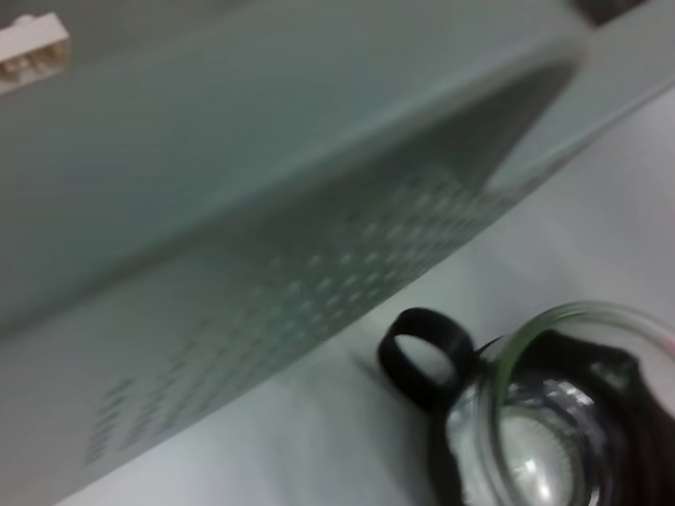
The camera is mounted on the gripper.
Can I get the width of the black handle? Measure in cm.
Looks like 2.5 centimetres.
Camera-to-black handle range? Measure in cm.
21.9 centimetres or so.
